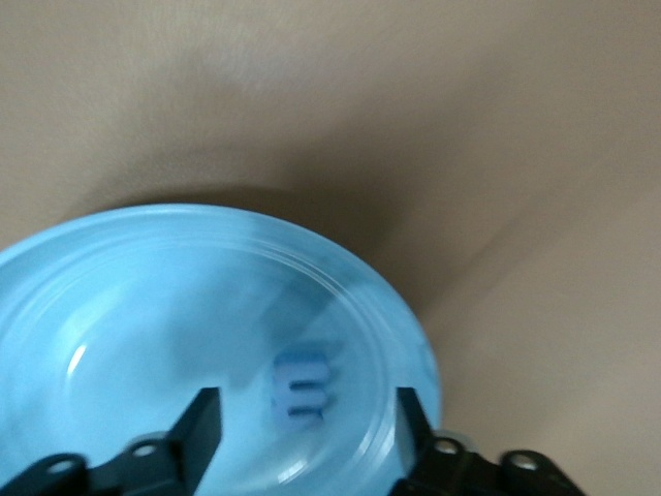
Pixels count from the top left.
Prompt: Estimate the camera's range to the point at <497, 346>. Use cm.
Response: 19.6

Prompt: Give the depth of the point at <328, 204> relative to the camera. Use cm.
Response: 15.9

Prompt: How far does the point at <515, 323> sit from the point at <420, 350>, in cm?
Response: 6.1

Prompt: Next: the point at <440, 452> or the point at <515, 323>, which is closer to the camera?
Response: point at <440, 452>

